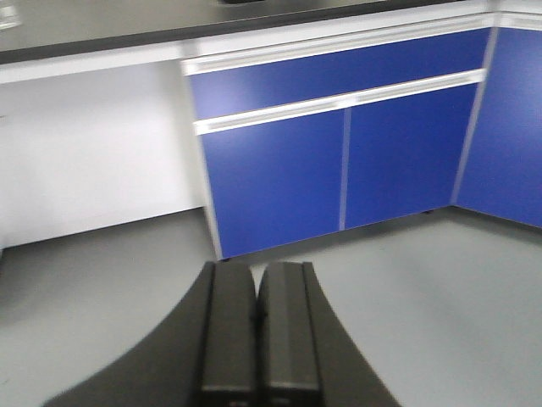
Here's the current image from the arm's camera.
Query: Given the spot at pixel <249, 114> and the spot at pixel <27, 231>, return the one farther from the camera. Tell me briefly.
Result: the spot at pixel <27, 231>
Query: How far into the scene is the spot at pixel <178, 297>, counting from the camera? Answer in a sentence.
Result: It's roughly 1250 mm from the lens.
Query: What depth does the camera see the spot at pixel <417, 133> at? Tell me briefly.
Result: Estimated at 1129 mm.
